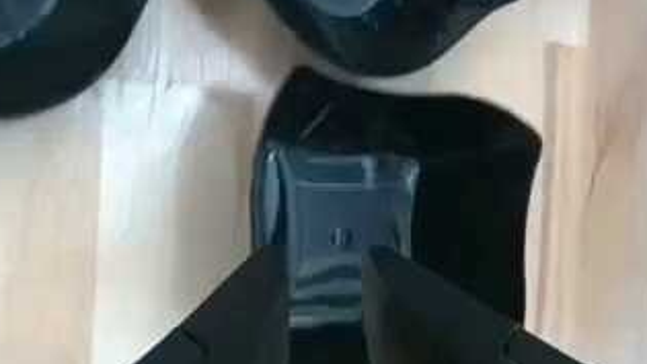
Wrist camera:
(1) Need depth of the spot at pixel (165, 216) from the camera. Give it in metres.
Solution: Roughly 0.18 m.
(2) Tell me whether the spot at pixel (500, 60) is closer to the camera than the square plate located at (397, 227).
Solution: No.
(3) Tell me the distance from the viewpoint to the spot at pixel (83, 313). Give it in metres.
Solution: Roughly 0.18 m.
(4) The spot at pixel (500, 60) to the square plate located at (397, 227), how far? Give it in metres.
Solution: Roughly 0.08 m.
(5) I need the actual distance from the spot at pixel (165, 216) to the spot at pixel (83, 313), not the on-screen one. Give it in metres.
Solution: Roughly 0.03 m.
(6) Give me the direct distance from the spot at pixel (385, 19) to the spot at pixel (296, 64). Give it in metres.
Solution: Roughly 0.03 m.
